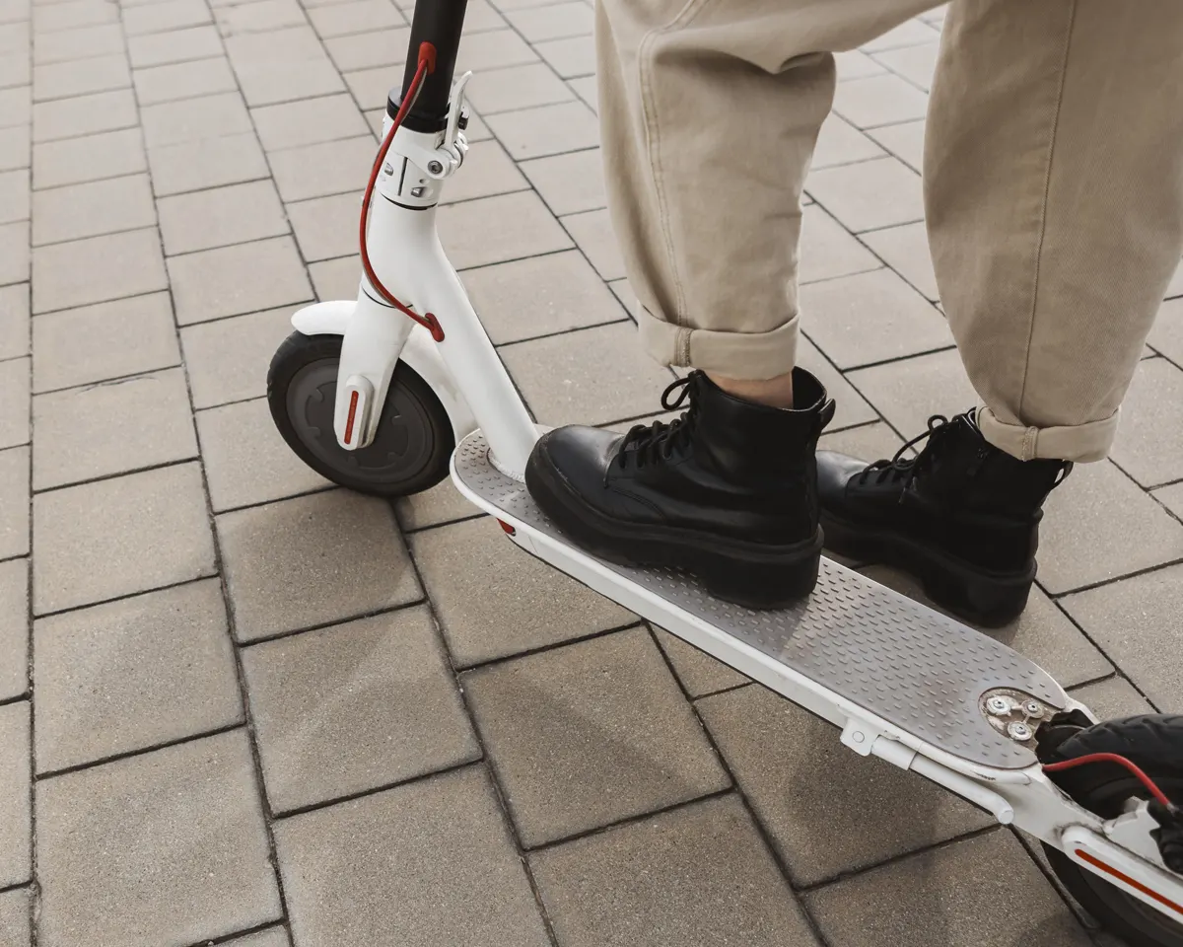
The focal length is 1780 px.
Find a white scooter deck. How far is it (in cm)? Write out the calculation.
Location: (816, 639)
Endpoints: (452, 473), (1048, 715)
Apparent size = √((1048 − 452)² + (715 − 473)²) = 643 px
Physical size ≈ 52.5 cm
Depth = focal length × physical size / apparent size = 1780 × 52.5 / 643 = 145.3 cm
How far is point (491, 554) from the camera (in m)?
1.71
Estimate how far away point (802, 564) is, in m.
1.45
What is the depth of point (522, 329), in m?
2.05
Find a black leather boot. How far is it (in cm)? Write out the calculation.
Location: (698, 491)
Endpoints: (525, 479), (816, 498)
Apparent size = √((816 − 525)² + (498 − 479)²) = 292 px
Physical size ≈ 23.8 cm
Depth = focal length × physical size / apparent size = 1780 × 23.8 / 292 = 145.1 cm
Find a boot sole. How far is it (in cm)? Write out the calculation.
Location: (681, 546)
Endpoints: (530, 492), (811, 590)
Apparent size = √((811 − 530)² + (590 − 492)²) = 298 px
Physical size ≈ 24.5 cm
Depth = focal length × physical size / apparent size = 1780 × 24.5 / 298 = 146.3 cm
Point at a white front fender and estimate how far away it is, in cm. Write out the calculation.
Location: (410, 356)
Endpoints: (313, 304), (474, 418)
Apparent size = √((474 − 313)² + (418 − 304)²) = 197 px
Physical size ≈ 18.1 cm
Depth = focal length × physical size / apparent size = 1780 × 18.1 / 197 = 163.5 cm
